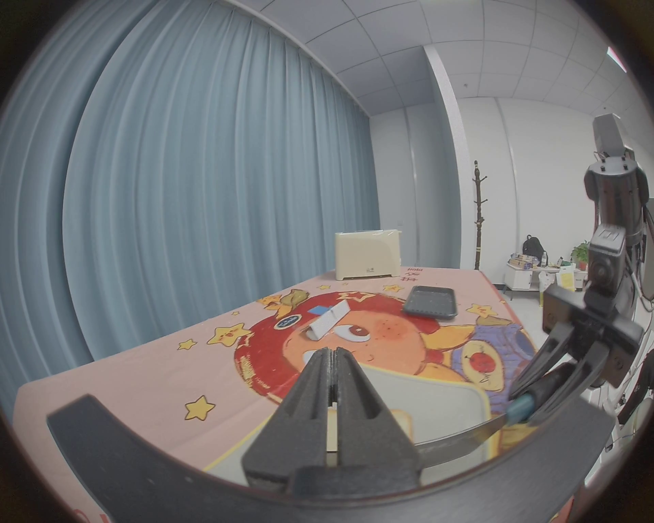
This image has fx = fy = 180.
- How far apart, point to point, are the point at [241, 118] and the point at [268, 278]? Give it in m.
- 1.010 metres
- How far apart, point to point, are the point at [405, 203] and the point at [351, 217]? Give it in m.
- 1.152 metres
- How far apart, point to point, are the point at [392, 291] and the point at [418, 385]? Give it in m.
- 0.314 metres
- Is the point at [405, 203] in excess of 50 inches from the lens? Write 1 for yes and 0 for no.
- 1
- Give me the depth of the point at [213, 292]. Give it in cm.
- 78.5 centimetres
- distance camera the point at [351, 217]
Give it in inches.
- 77.1 inches
